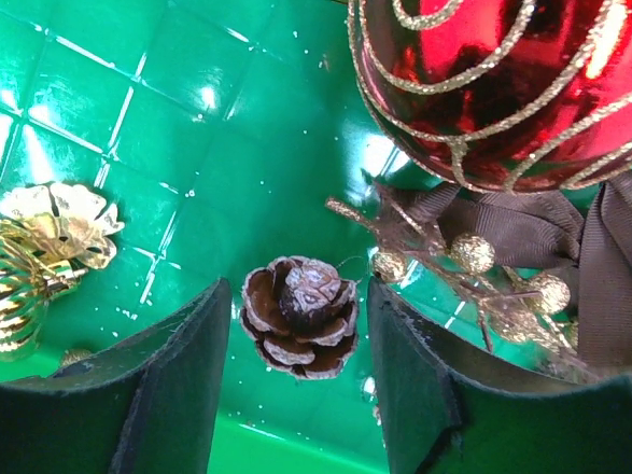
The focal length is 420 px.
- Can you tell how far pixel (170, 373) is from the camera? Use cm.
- Roughly 7.7 cm from the viewpoint.
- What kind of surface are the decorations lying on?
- They are lying on a shiny green surface marked with a grid of lines.
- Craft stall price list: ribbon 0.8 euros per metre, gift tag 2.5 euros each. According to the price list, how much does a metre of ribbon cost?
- 0.8 euros
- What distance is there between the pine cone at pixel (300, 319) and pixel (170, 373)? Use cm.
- 5.0 cm
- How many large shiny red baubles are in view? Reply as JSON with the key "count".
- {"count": 1}
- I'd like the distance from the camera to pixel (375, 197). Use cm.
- I'd estimate 14.4 cm.
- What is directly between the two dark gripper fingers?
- A small brown pine cone
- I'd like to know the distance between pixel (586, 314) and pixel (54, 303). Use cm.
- approx 17.9 cm
